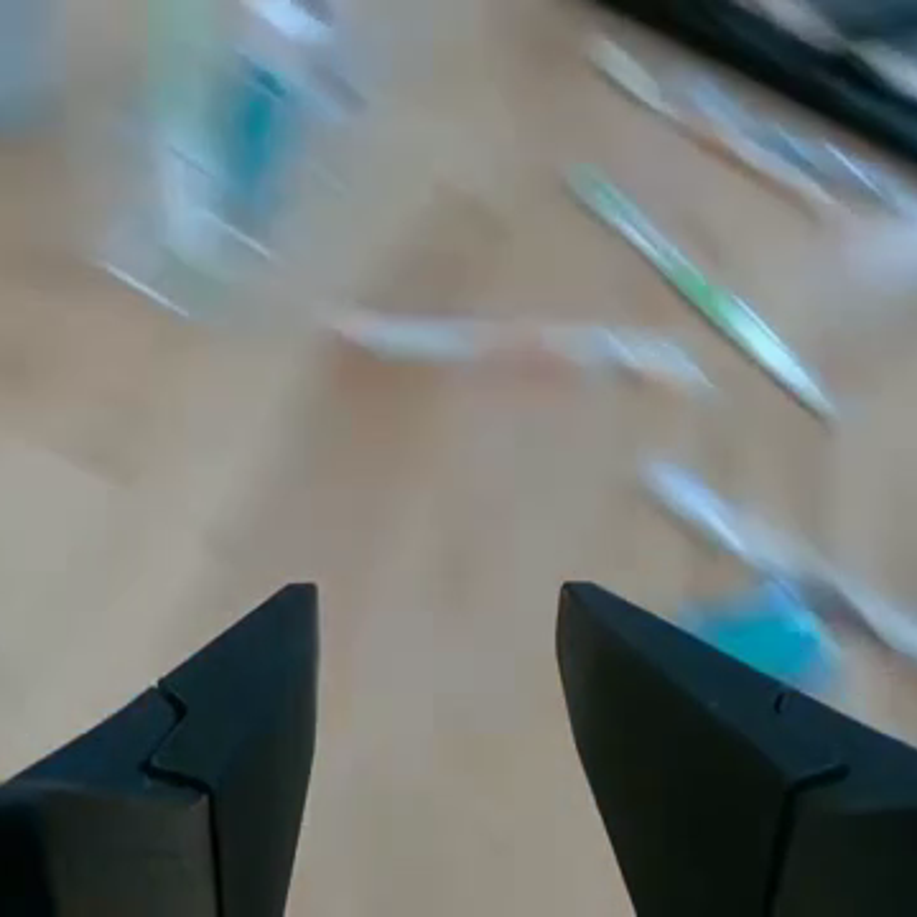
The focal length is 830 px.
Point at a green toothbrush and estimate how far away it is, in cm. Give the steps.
Location: (722, 306)
Endpoints: (570, 170), (835, 409)
Size in the image = sqrt((835 - 570)^2 + (409 - 170)^2) = 357 px
Actual size: about 20.0 cm
Distance = focal length * actual size / size in the image = 830 * 20.0 / 357 = 46.5 cm
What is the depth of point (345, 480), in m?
0.333
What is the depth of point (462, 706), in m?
0.297
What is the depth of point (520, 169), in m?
0.475
